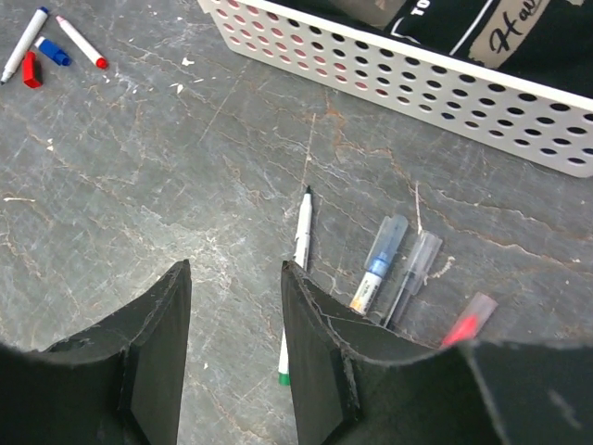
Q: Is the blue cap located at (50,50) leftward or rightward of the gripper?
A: left
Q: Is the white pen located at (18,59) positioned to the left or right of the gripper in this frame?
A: left
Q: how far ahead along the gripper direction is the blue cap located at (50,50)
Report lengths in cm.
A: 27.4
